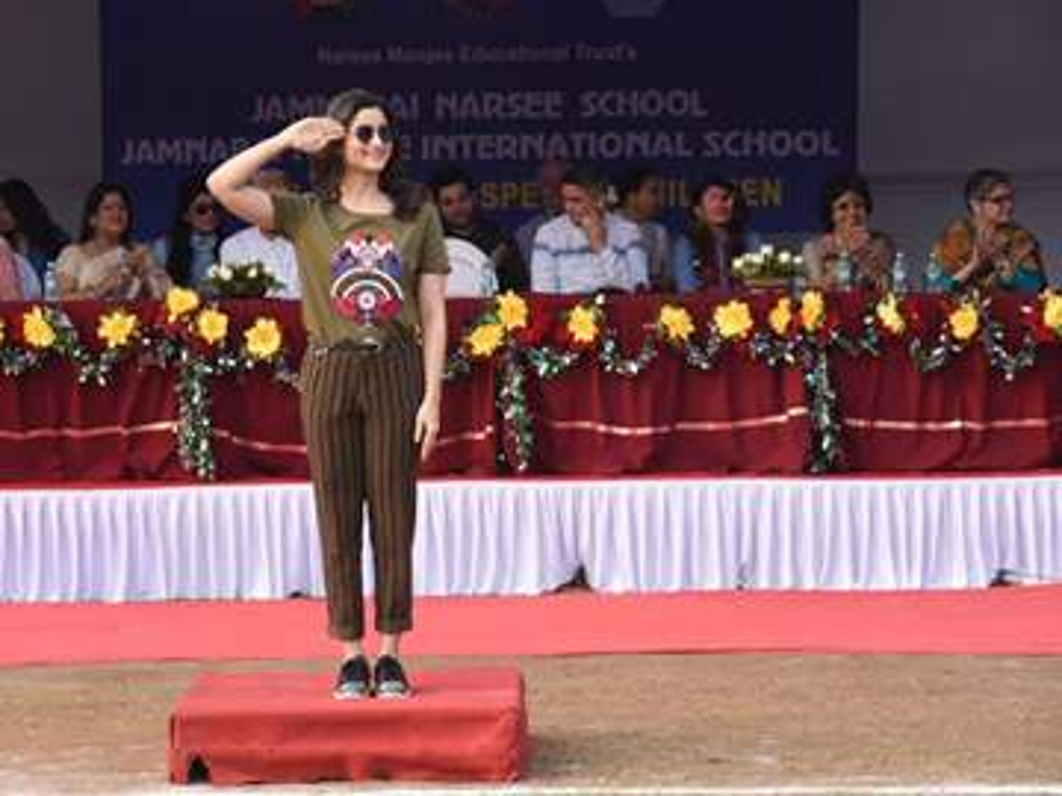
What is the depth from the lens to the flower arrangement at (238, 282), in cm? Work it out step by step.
Edge pixels: (203, 285), (284, 285)
Real span parallel to the image plane ≈ 31.6 cm
Span in the image = 284 - 203 = 81 px
Focal length ≈ 3520 px
Depth = focal length * real span / span in the image = 3520 * 31.6 / 81 = 1373.2 cm
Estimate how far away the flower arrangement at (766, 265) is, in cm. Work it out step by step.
Edge pixels: (731, 265), (802, 266)
Real span parallel to the image plane ≈ 27.9 cm
Span in the image = sqrt((802 - 731)^2 + (266 - 265)^2) = 71 px
Depth = focal length * real span / span in the image = 3520 * 27.9 / 71 = 1383.2 cm
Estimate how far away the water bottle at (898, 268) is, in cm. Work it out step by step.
Edge pixels: (899, 249), (899, 293)
Real span parallel to the image plane ≈ 17.4 cm
Span in the image = 293 - 249 = 44 px
Depth = focal length * real span / span in the image = 3520 * 17.4 / 44 = 1392.0 cm
